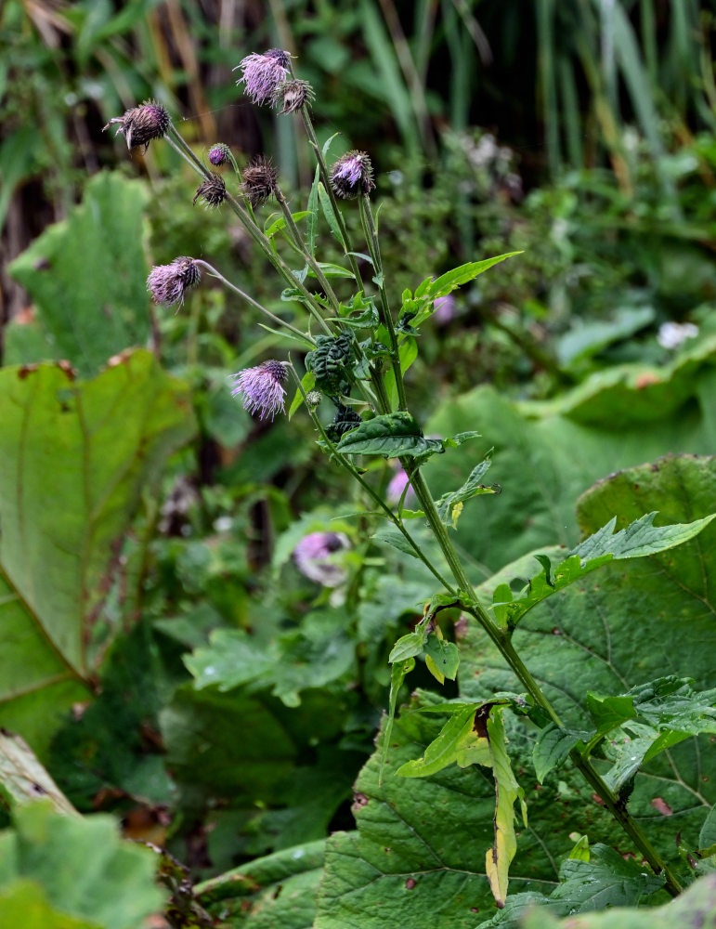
[request] Tell me how far into the scene the hairy purple floret seen at (142, 124) sits, measured from the camera. Roughly is fine. Write numbers in words.
[reply] eighty-two centimetres
[request] Estimate the physical length of the hairy purple floret seen at (142, 124) from the picture. Roughly is fine. Write numbers in words.
[reply] four centimetres
[request] How far does the camera sit from the small green leaflet seen at (464, 491)? Roughly is fine. Write numbers in words.
[reply] eighty-two centimetres
[request] The small green leaflet seen at (464, 491) from the hairy purple floret seen at (142, 124), distance? Roughly is fine. Write numbers in words.
[reply] twenty-eight centimetres
